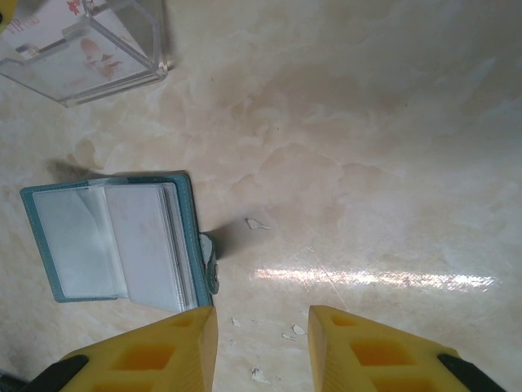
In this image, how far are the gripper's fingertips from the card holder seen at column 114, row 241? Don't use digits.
twenty centimetres
